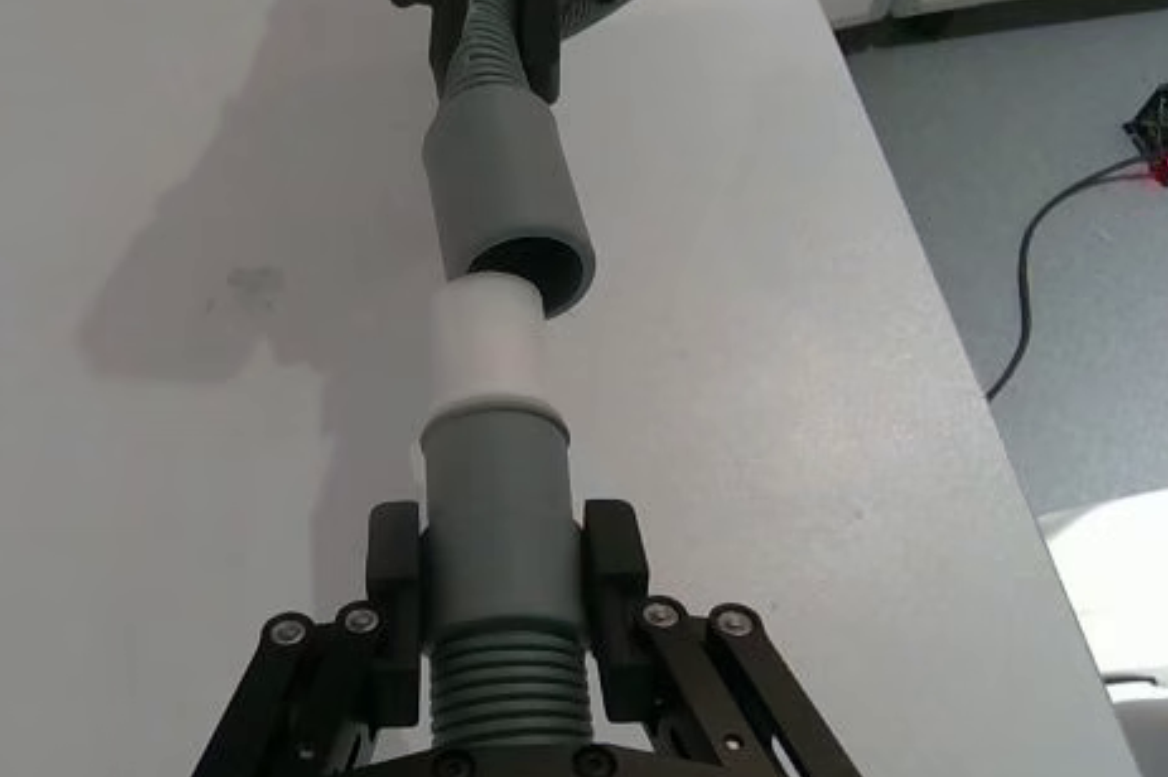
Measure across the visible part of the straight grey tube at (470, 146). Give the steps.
Real size ≈ 2.8 cm
Opposite edges: (424, 158), (557, 125)
Size in pixels = √((557 - 424)² + (158 - 125)²) = 137 px
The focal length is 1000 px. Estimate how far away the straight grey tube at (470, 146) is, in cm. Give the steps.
Distance from the camera = focal length × real size / size in pixels = 1000 × 2.8 / 137 = 20.4 cm
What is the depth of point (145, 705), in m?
0.253
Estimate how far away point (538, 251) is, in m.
0.198
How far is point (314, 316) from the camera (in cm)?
30.1
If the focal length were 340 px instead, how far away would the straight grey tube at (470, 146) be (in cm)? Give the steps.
Distance from the camera = focal length × real size / size in pixels = 340 × 2.8 / 137 = 6.9 cm
